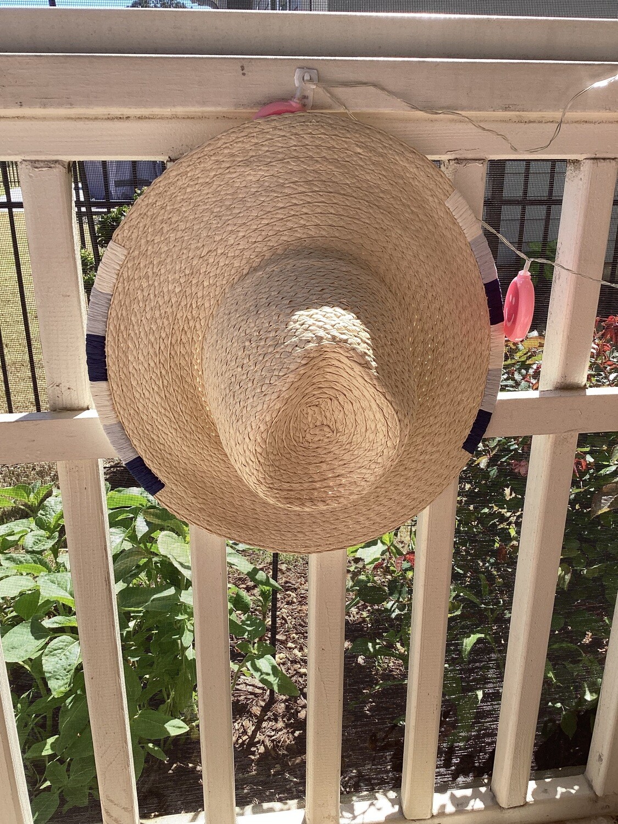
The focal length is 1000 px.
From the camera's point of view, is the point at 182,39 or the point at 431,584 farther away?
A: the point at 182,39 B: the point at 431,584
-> B
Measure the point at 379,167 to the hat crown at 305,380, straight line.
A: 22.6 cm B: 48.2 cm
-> A
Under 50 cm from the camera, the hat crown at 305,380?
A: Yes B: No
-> B
